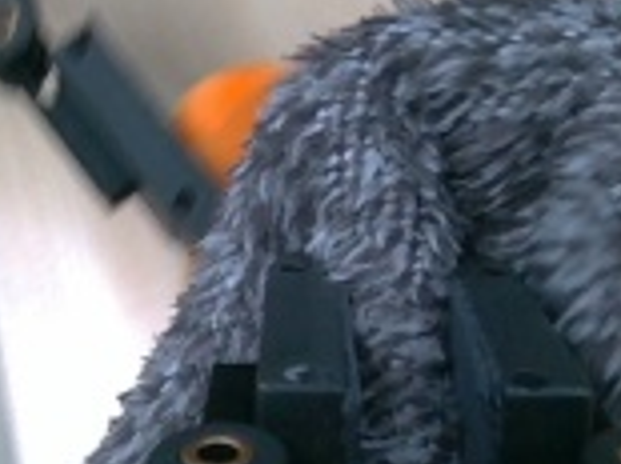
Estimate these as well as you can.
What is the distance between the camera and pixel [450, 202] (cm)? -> roughly 10.6 cm
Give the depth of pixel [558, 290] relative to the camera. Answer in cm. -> roughly 9.6 cm
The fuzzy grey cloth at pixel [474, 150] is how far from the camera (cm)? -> roughly 10.9 cm
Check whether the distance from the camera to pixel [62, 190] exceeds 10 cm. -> yes
